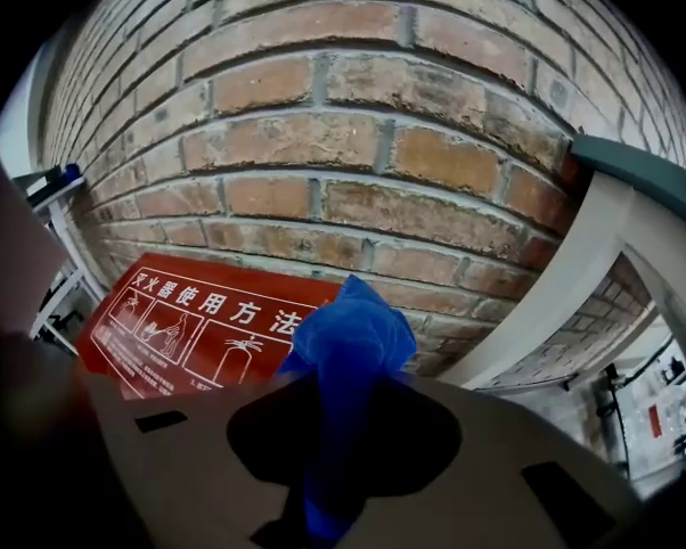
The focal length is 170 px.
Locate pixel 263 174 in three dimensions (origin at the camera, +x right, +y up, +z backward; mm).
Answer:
(-85, 107, -163)

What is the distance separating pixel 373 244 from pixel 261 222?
0.139 metres

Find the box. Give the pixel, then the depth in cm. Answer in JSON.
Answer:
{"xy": [196, 324], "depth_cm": 12.3}

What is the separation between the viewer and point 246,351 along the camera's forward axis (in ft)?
0.374

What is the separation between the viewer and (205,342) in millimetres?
113

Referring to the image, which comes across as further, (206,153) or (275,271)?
(275,271)

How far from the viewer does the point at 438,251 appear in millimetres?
187

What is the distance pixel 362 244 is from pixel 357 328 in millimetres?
119

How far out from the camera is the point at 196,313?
0.426 feet

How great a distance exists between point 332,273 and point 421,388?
0.601 ft

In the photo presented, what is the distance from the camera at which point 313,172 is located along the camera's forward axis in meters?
0.157

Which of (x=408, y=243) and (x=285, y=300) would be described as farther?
(x=408, y=243)

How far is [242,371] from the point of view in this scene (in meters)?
0.102

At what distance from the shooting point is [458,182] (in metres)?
0.138

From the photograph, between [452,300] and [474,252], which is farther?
[452,300]

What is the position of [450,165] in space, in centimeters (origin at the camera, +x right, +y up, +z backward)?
(10.0, 10.3, -13.1)

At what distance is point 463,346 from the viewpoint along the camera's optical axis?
0.296 meters

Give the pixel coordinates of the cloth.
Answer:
(348, 341)

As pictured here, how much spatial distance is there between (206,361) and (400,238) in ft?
0.708
